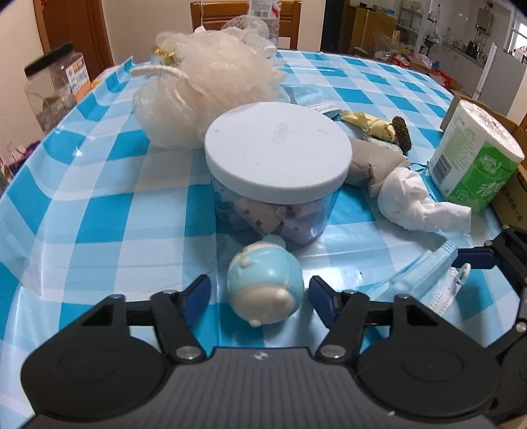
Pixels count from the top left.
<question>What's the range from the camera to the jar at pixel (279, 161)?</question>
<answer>13.8 cm</answer>
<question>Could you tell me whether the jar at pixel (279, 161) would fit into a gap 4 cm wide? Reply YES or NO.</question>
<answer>NO</answer>
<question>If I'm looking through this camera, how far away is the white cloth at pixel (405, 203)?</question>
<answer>18.1 cm</answer>
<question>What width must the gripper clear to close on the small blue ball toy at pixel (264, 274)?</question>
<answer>4.5 cm</answer>
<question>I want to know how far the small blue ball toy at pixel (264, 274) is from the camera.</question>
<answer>12.5 cm</answer>
